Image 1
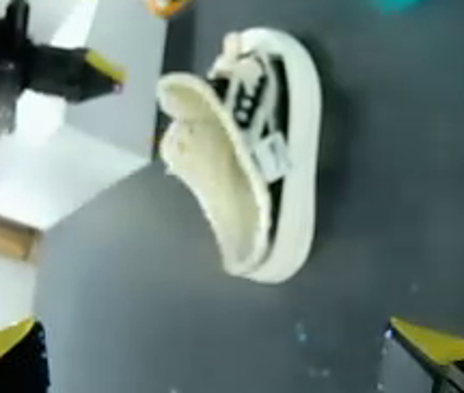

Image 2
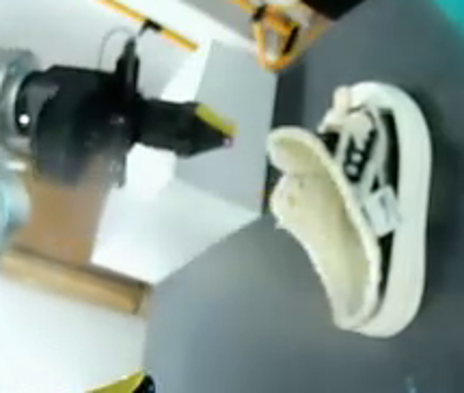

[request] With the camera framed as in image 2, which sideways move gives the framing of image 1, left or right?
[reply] right
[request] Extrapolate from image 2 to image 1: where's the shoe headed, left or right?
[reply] left
